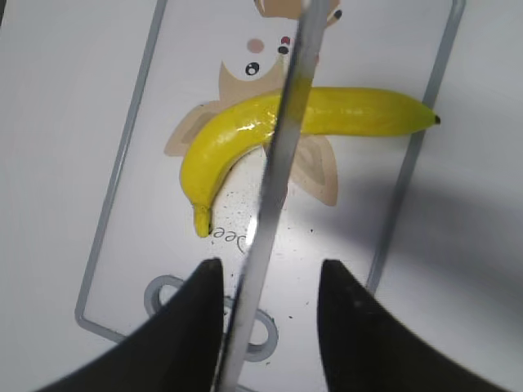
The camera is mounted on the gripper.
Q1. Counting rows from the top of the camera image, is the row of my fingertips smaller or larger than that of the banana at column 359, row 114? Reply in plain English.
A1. The row number is larger for the fingertips.

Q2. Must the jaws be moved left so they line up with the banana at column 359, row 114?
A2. no

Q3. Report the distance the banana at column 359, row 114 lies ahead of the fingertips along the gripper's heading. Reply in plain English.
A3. Moving straight along its axis, the tool tip reaches the level of the banana at column 359, row 114 after 0.167 m.

